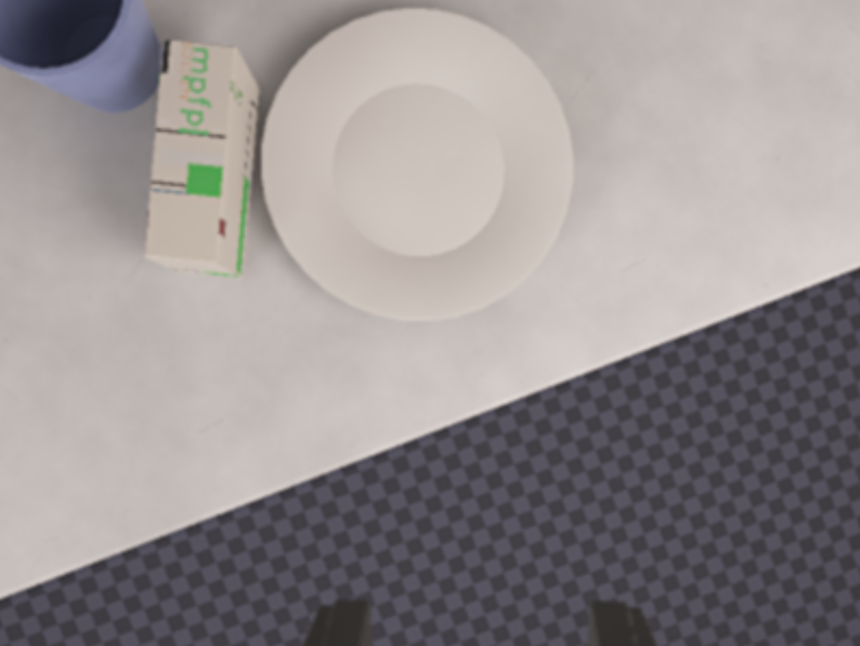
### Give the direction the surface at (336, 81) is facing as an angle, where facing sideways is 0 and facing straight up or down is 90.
73°

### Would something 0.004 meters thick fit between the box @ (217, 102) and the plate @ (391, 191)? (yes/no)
yes

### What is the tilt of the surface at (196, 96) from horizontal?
0°

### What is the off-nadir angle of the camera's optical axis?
4°

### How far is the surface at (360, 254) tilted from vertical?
67°

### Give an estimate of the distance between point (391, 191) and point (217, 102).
0.106 meters

